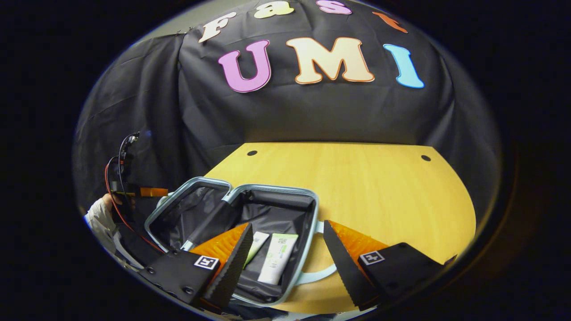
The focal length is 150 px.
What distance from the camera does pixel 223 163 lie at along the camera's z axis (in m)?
0.684

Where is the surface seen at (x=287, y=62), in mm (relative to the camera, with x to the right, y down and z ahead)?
(5, -522, 490)

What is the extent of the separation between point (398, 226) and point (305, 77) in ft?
2.336

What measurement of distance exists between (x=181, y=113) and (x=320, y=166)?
0.922 metres

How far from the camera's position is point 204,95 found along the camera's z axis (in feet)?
2.070

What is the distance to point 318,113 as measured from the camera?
61.5cm

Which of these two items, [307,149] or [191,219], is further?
[307,149]

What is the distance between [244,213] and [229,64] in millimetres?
760

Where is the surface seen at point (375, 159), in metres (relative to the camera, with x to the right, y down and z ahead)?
(0.384, -0.021, 0.526)

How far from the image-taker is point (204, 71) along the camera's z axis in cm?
54.0

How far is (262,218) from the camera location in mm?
355

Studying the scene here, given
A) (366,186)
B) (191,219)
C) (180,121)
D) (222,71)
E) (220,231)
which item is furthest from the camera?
(180,121)

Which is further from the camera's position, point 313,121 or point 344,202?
point 313,121

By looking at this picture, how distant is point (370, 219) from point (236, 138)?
76.8cm

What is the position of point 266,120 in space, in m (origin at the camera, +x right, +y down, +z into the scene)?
(-0.098, -0.248, 0.685)

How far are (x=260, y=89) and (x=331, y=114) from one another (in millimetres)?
363

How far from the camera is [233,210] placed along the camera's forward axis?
1.158ft

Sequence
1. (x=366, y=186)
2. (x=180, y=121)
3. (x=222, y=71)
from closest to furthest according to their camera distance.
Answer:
1. (x=366, y=186)
2. (x=222, y=71)
3. (x=180, y=121)

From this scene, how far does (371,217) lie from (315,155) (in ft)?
1.275

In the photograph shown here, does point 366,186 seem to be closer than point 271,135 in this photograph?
Yes

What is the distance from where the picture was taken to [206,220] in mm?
276

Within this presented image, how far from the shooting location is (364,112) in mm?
552

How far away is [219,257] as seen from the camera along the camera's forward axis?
7.6 centimetres
